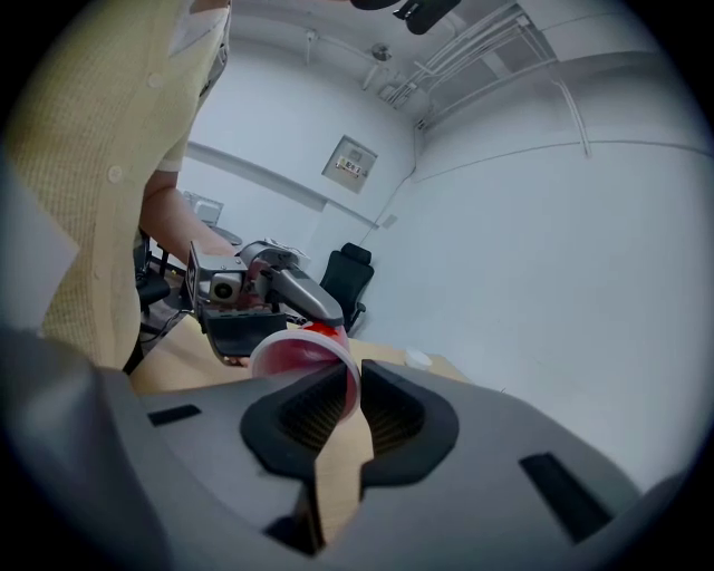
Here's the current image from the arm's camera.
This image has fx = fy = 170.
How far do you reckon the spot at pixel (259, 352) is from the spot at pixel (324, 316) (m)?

0.058 meters

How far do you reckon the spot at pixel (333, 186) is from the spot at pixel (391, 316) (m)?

1.459 meters

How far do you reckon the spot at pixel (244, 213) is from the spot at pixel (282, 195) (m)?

0.450 meters

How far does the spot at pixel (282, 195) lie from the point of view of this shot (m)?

1.629 meters

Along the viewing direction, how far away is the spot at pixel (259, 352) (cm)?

8.8 centimeters

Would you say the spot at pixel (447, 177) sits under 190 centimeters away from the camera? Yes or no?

yes

